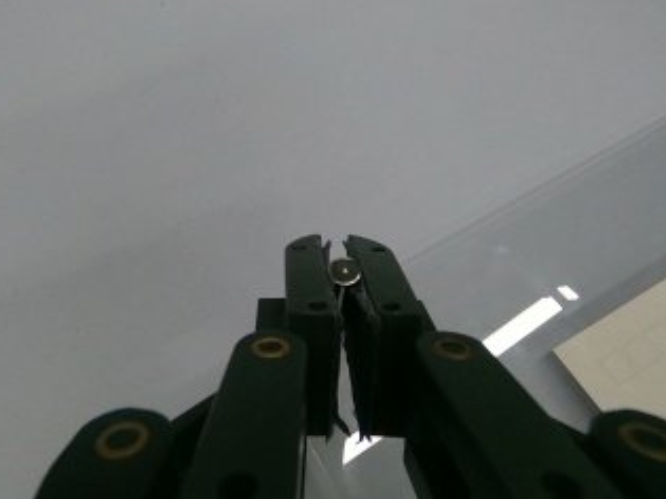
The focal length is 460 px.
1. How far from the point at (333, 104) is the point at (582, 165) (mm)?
Roughly 104 mm.
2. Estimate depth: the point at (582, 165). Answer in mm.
Depth: 196 mm.
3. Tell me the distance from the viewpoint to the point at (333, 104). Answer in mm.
Somewhere near 186 mm.
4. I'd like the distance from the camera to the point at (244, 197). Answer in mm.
Its depth is about 163 mm.
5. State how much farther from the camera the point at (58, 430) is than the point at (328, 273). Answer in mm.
By about 28 mm.
